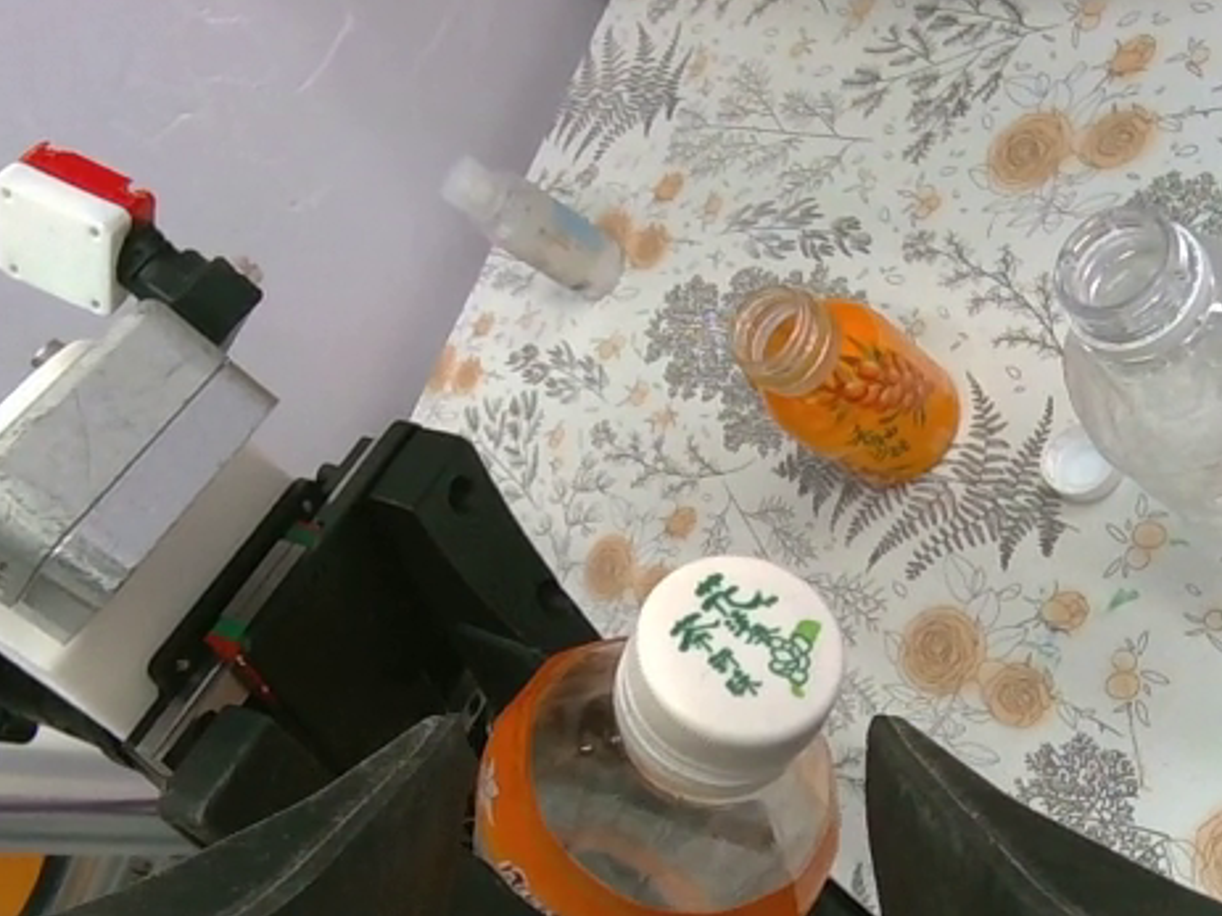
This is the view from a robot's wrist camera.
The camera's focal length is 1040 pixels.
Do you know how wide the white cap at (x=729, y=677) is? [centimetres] About 2.8 centimeters.
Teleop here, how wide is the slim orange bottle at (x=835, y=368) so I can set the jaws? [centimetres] Close to 5.9 centimeters.
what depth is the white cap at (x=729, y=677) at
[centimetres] The depth is 14.0 centimeters.
